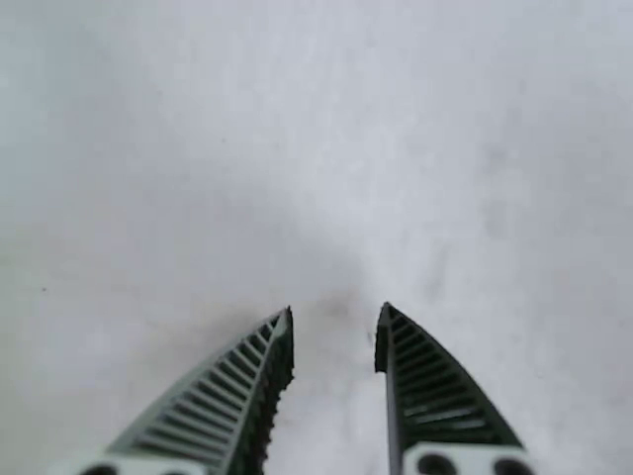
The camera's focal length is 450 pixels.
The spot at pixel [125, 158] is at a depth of 17cm.
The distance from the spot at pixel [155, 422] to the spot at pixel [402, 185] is 12cm.
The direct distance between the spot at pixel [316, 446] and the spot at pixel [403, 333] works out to 8cm.
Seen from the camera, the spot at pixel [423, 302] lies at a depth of 17cm.
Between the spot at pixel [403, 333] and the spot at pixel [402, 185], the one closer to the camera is the spot at pixel [403, 333].
